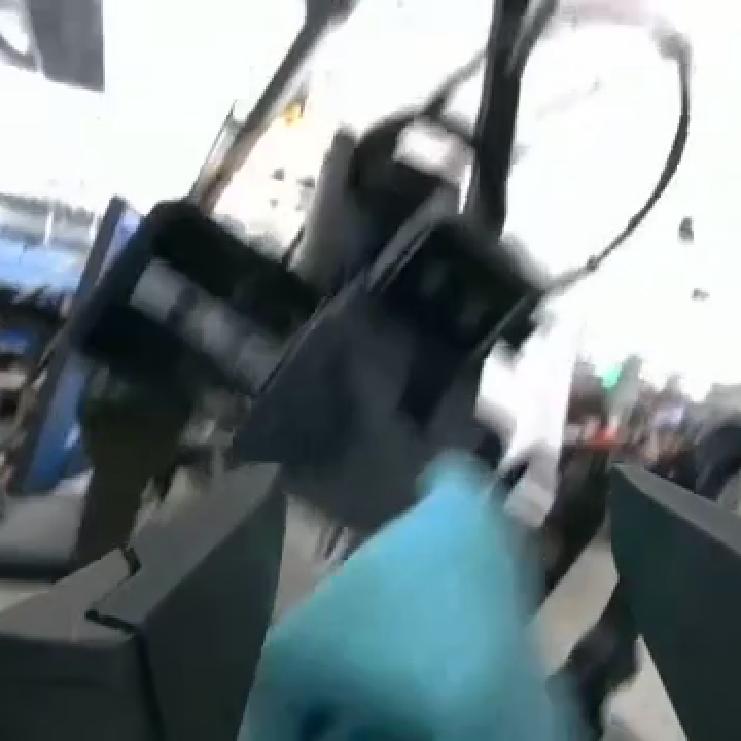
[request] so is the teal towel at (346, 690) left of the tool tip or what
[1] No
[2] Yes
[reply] [2] Yes
